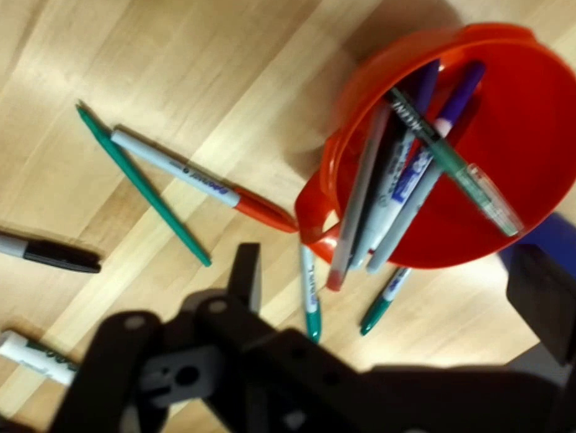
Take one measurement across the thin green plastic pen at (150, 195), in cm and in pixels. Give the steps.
Real size ≈ 14.7 cm
Endpoints: (77, 104), (207, 266)
Apparent size = √((207 − 77)² + (266 − 104)²) = 208 px
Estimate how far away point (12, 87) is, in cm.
26.0
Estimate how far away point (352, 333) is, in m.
0.443
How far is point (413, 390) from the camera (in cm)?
8.8
